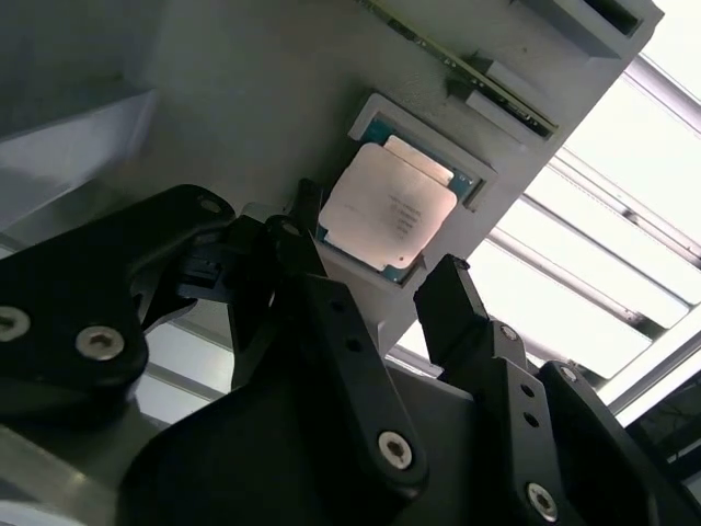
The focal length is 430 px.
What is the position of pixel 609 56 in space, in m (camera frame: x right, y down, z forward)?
(0.084, -0.066, 0.137)

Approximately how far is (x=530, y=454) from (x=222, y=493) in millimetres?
51

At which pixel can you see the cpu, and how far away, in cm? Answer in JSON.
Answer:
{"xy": [386, 207], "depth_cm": 16.5}

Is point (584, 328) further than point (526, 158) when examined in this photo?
Yes

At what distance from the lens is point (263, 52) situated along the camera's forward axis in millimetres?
153

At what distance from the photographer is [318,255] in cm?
10.8

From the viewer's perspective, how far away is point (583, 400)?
0.10 metres

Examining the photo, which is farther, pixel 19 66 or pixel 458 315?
pixel 19 66

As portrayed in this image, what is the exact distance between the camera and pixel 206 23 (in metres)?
0.15

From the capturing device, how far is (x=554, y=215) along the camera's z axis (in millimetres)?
189

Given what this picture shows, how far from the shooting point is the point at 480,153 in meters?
0.17

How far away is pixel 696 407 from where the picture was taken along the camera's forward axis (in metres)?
1.34

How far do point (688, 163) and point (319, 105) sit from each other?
15.4 centimetres

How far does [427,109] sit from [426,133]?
13mm

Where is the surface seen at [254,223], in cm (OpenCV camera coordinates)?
(-2.6, -1.0, 11.9)

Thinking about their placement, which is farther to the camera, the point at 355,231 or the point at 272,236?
the point at 355,231

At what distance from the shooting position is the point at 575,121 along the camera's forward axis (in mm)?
163

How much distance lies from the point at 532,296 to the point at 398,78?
0.12 metres
